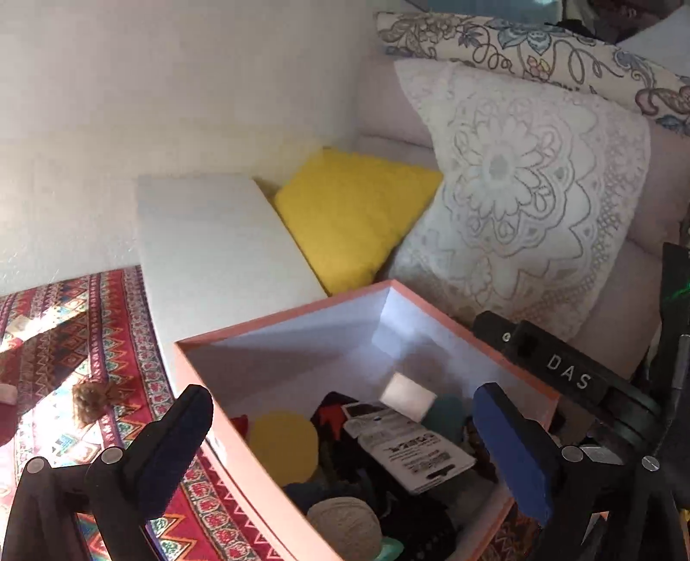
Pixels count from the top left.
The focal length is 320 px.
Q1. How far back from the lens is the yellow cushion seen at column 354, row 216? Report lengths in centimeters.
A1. Approx. 61.9 cm.

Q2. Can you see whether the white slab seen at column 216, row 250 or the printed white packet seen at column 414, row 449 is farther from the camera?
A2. The white slab.

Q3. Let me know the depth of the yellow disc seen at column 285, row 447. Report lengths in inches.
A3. Approx. 11.8 in.

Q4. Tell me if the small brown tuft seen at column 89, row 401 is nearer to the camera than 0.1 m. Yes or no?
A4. No.

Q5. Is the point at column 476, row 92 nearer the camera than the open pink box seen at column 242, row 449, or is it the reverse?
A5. The open pink box seen at column 242, row 449.

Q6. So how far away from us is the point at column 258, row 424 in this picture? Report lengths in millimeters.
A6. Approx. 316 mm.

